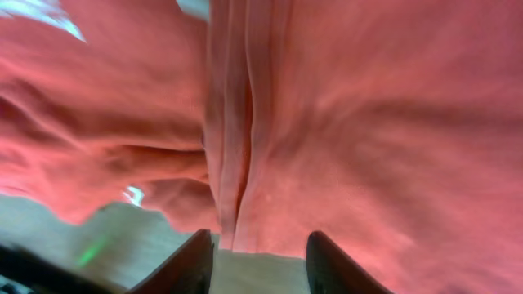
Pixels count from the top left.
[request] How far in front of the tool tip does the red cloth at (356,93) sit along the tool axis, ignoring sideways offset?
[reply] 46 millimetres ahead.
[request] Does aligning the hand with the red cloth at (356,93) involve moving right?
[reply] yes
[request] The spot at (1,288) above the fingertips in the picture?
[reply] No.
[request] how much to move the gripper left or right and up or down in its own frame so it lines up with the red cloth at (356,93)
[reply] It's 44 millimetres to the right and 43 millimetres up.
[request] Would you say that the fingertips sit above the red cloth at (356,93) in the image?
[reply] No.
